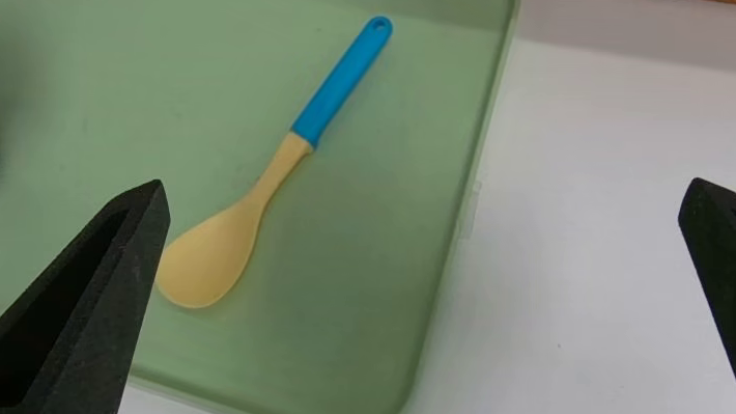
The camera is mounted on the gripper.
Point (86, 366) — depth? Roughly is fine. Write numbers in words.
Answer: Three inches
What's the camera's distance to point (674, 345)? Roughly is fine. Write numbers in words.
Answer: Twelve inches
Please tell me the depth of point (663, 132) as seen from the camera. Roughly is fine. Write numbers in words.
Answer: Thirteen inches
